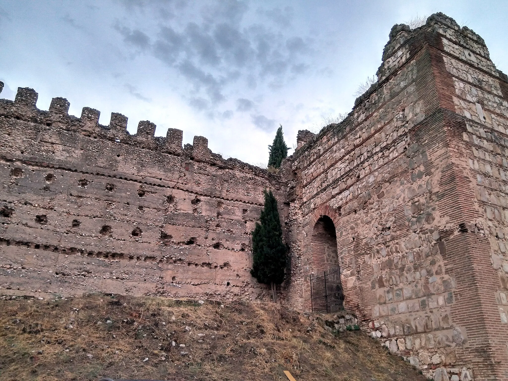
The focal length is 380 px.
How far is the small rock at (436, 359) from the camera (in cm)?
814.8
